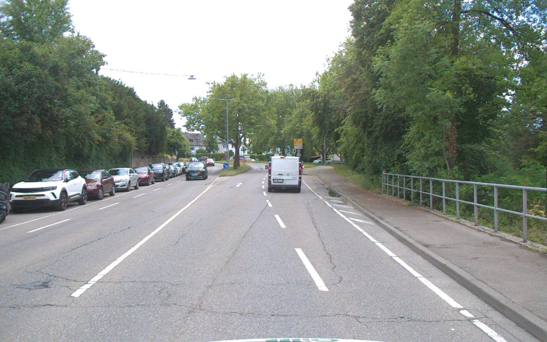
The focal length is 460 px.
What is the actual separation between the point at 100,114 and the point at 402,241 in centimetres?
2711

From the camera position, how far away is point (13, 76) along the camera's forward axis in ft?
64.8

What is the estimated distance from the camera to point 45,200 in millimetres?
16438

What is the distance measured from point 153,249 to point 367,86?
650 inches

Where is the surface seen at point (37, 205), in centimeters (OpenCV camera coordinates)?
(-835, 124, 1595)

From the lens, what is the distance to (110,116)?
105 ft

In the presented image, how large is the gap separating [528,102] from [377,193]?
9795 millimetres

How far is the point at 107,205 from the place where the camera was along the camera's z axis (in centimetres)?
1888

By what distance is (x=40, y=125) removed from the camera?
20150mm

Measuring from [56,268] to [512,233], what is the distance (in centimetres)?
866

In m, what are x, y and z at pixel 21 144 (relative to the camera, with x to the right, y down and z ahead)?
(-11.54, -1.03, 20.70)

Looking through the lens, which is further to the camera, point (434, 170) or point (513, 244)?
point (434, 170)

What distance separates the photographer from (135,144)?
39564mm

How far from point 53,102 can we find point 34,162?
321 centimetres

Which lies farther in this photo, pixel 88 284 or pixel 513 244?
pixel 513 244

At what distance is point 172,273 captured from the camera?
21.6 feet

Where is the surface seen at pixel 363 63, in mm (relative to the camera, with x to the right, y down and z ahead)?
(3906, -4558, 21028)

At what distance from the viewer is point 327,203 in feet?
62.5

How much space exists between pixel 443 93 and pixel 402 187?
628 cm

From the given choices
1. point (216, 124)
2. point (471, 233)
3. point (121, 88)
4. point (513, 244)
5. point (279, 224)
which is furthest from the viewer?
point (216, 124)

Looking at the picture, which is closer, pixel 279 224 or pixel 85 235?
pixel 85 235

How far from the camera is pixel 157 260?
7.66 meters

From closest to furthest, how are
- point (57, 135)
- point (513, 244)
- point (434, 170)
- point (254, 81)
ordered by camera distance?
point (513, 244), point (434, 170), point (57, 135), point (254, 81)
